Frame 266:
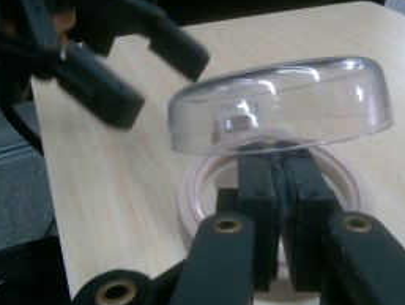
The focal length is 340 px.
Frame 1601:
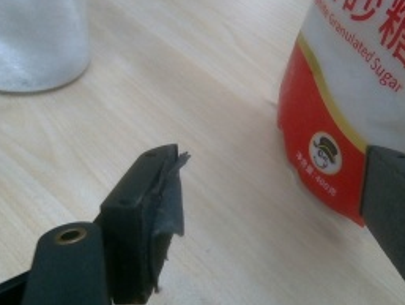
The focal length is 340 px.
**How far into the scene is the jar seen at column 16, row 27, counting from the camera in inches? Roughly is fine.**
7 inches

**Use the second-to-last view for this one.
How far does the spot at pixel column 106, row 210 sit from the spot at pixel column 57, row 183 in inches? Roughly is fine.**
2 inches

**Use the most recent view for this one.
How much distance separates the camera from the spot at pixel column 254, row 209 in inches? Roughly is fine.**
7 inches

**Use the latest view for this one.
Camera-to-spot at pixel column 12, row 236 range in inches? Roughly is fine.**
6 inches

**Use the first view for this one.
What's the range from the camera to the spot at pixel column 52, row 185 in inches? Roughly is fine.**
11 inches

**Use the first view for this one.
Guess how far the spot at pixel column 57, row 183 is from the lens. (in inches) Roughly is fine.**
11 inches

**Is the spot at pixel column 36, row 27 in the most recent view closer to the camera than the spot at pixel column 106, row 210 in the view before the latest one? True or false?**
True

